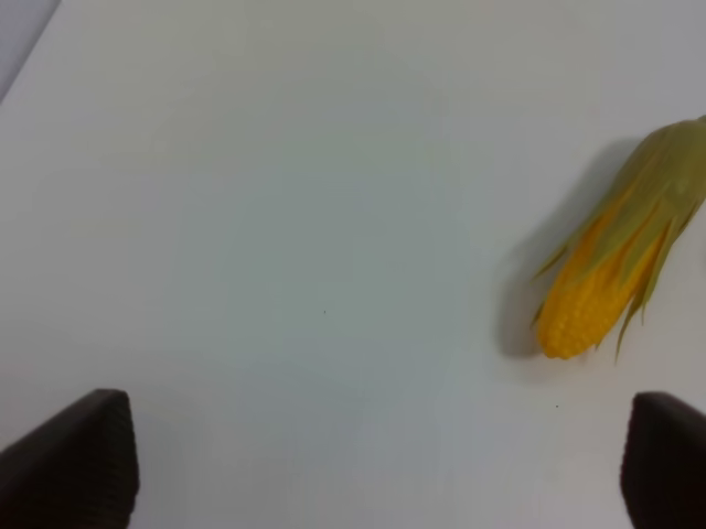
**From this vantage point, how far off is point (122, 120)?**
Point (122, 120) sits about 463 mm away.

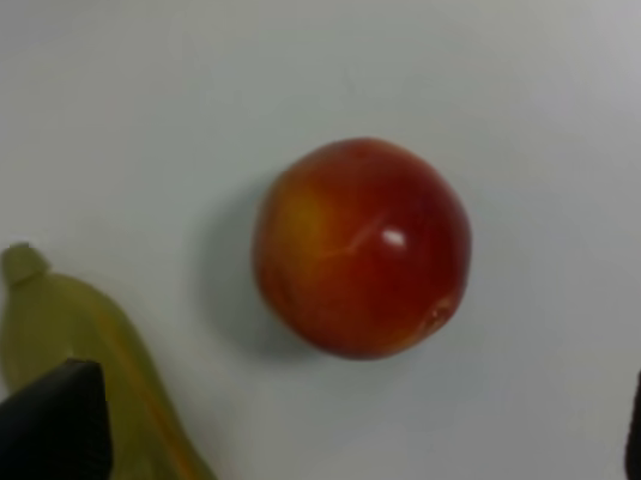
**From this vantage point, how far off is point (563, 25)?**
Point (563, 25) sits about 270 mm away.

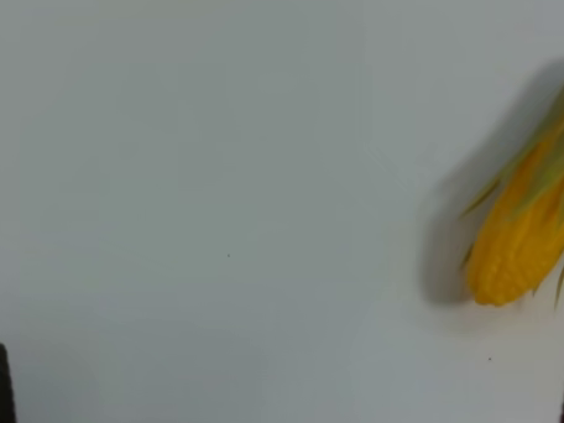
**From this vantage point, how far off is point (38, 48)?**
Point (38, 48) sits about 457 mm away.

